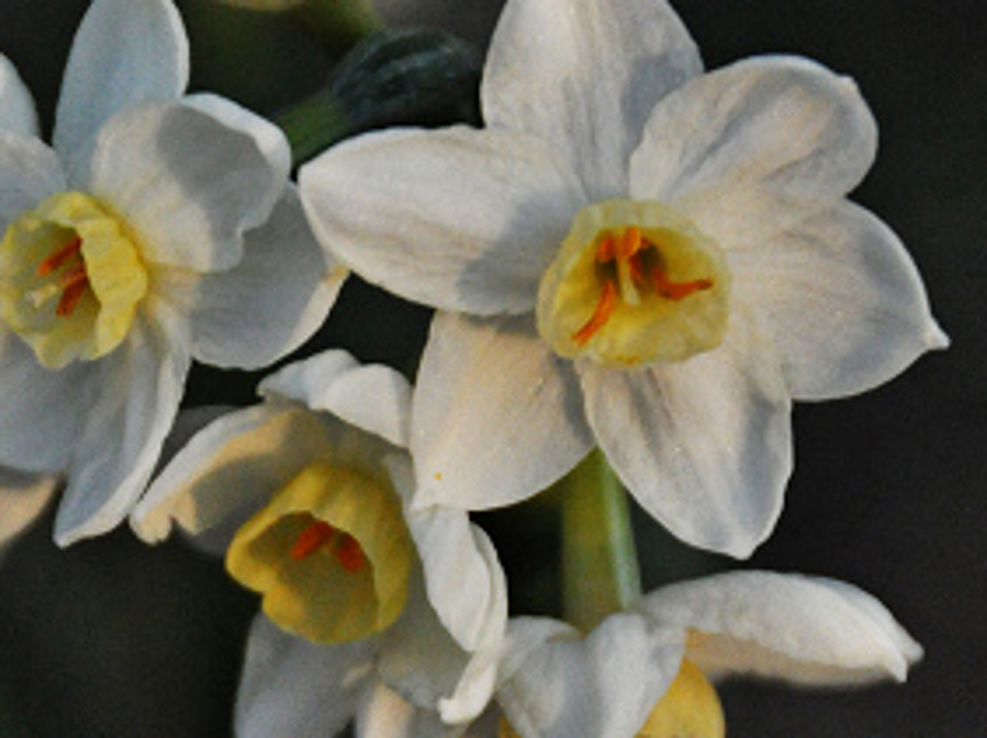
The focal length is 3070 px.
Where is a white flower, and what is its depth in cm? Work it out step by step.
Location: (631, 257)
Endpoints: (379, 131), (862, 389)
Size in pixels = √((862 − 379)² + (389 − 131)²) = 548 px
Actual size ≈ 3.2 cm
Distance from the camera = focal length × actual size ÷ size in pixels = 3070 × 3.2 ÷ 548 = 17.9 cm
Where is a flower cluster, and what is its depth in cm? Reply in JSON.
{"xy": [355, 470], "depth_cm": 18.5}
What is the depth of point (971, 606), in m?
0.416
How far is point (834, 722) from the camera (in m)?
0.407
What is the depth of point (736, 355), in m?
0.179
